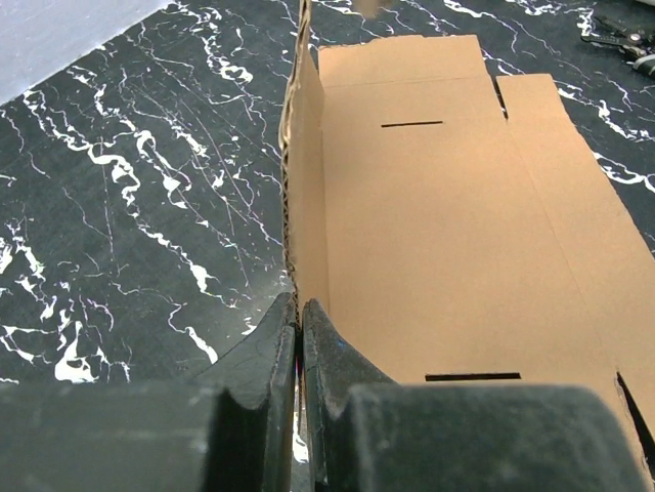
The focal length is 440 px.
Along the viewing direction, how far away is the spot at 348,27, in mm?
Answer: 525 millimetres
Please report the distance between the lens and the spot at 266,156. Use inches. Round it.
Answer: 17 inches
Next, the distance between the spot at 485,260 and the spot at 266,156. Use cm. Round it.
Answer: 23 centimetres
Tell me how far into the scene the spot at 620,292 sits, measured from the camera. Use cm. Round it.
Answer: 34 centimetres
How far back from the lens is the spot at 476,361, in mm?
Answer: 317 millimetres
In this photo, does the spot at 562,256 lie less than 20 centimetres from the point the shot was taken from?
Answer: nope
